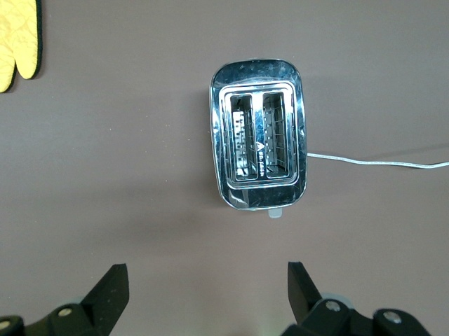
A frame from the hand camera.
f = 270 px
| fingertips to the toaster near [257, 152] | right: 6.6 centimetres, up: 5.4 centimetres, forward: 29.6 centimetres |
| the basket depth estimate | no basket visible |
